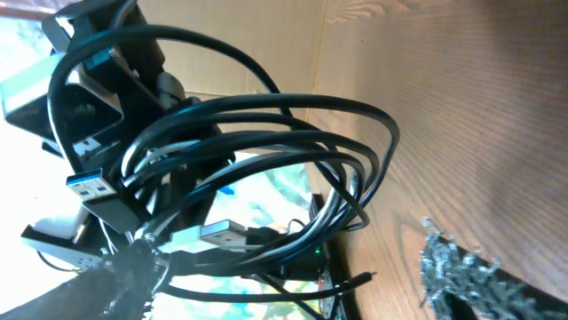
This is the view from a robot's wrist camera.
Okay, pixel (540, 57) versus pixel (276, 200): which one's closer to the camera? Reply in plain English.
Of pixel (540, 57) and pixel (276, 200), the lower depth value goes to pixel (540, 57).
I'd like the distance from the camera to pixel (299, 252). Reply in plain English.
The depth of pixel (299, 252) is 19.2 centimeters.
Estimate depth: pixel (453, 204). Reply in plain English.
Seen from the camera, pixel (453, 204) lies at a depth of 22.8 centimeters.
Compared with pixel (464, 261), is pixel (420, 40) farther from the camera?
Yes.
Guess how far pixel (29, 19) is from the lens. Reply in plain English.
The distance between the camera and pixel (29, 19) comes out to 85.6 centimeters.
What is the Euclidean distance between pixel (540, 57) and pixel (299, 252)? Reply in plain English.
In the real scene, pixel (540, 57) and pixel (299, 252) are separated by 18.6 centimeters, point to point.
Measure the straight-line distance from pixel (464, 261) to pixel (420, 40). Reply in plain English.
The straight-line distance between pixel (464, 261) and pixel (420, 40) is 29.1 centimeters.
